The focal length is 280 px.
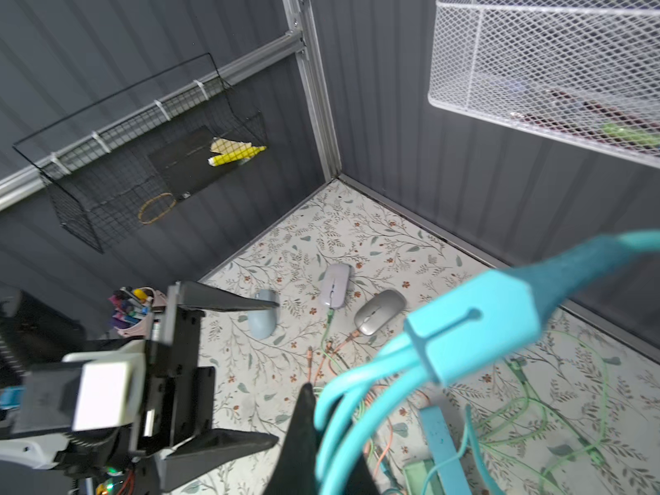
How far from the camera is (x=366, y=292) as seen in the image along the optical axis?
24.74 inches

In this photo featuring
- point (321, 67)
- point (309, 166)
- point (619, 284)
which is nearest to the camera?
point (619, 284)

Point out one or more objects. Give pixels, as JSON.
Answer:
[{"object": "teal multi-headed charging cable", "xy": [472, 326]}]

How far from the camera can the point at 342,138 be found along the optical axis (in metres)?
0.806

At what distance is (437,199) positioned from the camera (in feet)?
2.155

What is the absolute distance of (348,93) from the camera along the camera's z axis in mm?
672

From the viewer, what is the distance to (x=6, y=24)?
0.381 metres

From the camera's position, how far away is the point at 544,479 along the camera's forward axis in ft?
1.301

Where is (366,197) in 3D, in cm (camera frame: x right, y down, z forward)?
(10.6, -13.9, 81.6)

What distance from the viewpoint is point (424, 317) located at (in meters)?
0.068

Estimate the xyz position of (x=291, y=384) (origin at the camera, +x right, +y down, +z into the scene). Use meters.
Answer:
(-0.076, 0.246, 0.541)

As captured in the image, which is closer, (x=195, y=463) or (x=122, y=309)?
(x=195, y=463)

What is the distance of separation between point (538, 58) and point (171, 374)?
0.422 meters

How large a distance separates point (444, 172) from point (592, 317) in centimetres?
36.2

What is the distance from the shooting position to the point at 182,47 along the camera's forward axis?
52.3cm

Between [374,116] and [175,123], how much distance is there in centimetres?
43.8

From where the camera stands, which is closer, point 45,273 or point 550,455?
point 550,455

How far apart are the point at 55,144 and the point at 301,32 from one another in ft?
1.764
